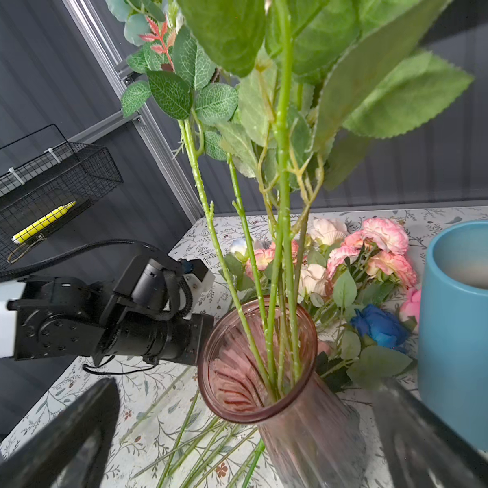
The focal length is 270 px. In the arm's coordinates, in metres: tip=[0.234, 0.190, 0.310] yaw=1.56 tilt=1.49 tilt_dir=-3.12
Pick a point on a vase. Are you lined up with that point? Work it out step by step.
Vase: at (315, 431)
Where the gripper would land, going straight down: below the picture
Gap right in the picture ≈ -0.012 m
Gap up in the picture ≈ 0.066 m
Picture right, in the arm's axes = (cos(yaw), sin(yaw)) = (cos(1.56), sin(1.56)) = (0.011, 1.000)
Picture up, in the arm's axes = (-sin(yaw), cos(yaw)) = (-1.000, 0.011)
Move = gap right × picture right + gap up × picture up = -0.012 × (0.011, 1.000) + 0.066 × (-1.000, 0.011) = (-0.066, -0.011) m
Goal = tip + move = (0.234, 0.190) + (-0.066, -0.011) = (0.168, 0.179) m
Distance to move = √((-0.066)² + (-0.011)²) = 0.067 m
Lined up (within 0.02 m)? 0.067 ≥ 0.02, so no
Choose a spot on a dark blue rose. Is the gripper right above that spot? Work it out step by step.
Dark blue rose: at (378, 325)
Where the gripper would land, going straight down: below the picture
Gap right in the picture ≈ 0.081 m
Gap up in the picture ≈ 0.190 m
Picture right, in the arm's axes = (cos(yaw), sin(yaw)) = (cos(1.56), sin(1.56)) = (0.011, 1.000)
Picture up, in the arm's axes = (-sin(yaw), cos(yaw)) = (-1.000, 0.011)
Move = gap right × picture right + gap up × picture up = 0.081 × (0.011, 1.000) + 0.190 × (-1.000, 0.011) = (-0.189, 0.083) m
Goal = tip + move = (0.234, 0.190) + (-0.189, 0.083) = (0.045, 0.273) m
Distance to move = √((-0.189)² + 0.083²) = 0.206 m
Lined up (within 0.02 m)? 0.206 ≥ 0.02, so no
